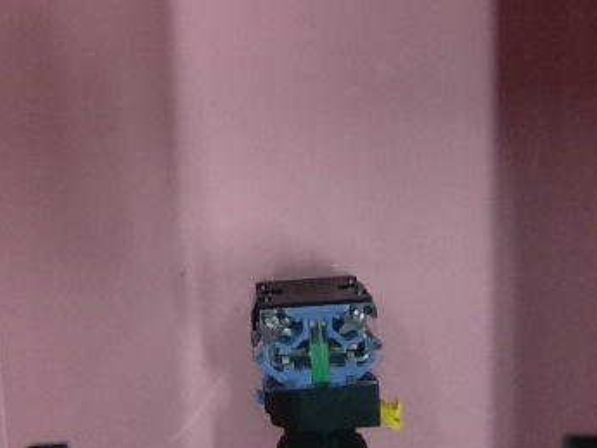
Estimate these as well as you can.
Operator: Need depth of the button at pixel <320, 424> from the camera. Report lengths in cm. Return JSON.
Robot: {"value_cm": 23.1}
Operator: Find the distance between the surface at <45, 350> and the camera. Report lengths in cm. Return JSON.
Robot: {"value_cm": 24.9}
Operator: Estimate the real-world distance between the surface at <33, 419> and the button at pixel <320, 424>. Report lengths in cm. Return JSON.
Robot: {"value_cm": 9.2}
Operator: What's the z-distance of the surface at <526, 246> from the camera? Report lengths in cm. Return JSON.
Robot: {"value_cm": 25.8}
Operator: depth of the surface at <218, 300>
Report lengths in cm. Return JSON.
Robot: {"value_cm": 25.1}
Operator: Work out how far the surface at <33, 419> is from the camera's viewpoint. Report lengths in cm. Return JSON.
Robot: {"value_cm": 25.3}
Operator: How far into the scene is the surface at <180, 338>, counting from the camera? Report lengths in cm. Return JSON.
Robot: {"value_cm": 25.3}
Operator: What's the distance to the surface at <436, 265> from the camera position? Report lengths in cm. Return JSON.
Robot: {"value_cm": 25.6}
